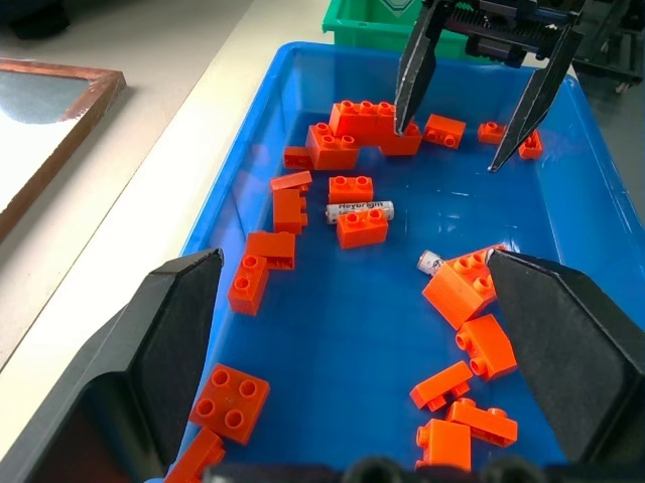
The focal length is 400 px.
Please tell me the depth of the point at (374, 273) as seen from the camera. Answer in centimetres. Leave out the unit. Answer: 24.7
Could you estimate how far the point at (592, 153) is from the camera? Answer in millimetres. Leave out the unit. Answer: 240
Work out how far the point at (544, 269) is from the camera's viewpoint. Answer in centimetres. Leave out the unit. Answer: 8.3
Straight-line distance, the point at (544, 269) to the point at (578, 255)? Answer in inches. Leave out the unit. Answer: 7.5
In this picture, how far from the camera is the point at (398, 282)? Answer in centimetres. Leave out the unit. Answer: 24.4
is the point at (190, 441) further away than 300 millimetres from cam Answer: no
